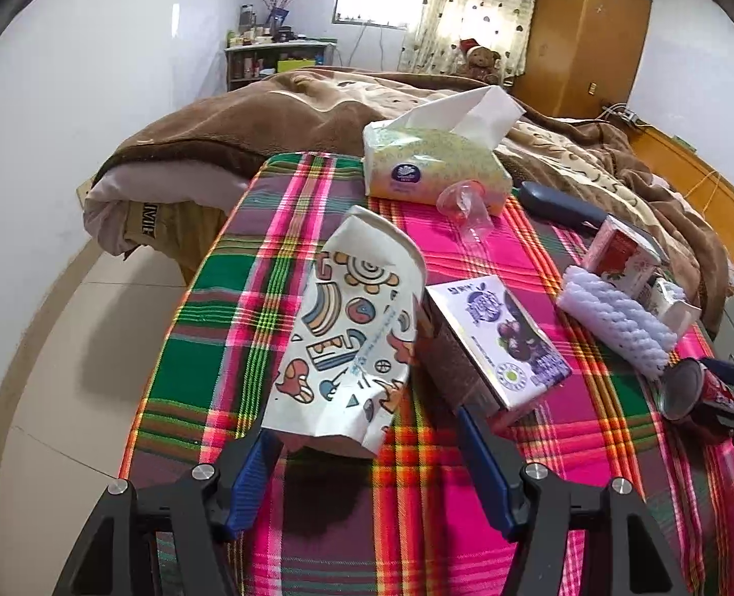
1. More than 2 in between the camera and the crushed paper cup @ (350, 336)? Yes or no?
Yes.
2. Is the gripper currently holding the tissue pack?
No, the tissue pack isn't in the gripper.
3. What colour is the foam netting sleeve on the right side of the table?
white, slightly lavender
4. What is the direct line distance between the crushed paper cup @ (350, 336) and the surface at (559, 292)? Give it in inches. Roughly is fine. Tell me briefly.
Best guess: 7 in.
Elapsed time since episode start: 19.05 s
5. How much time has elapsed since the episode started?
19.05 s
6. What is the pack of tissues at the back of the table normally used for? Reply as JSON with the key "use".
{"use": "wiping hands, face or small spills"}
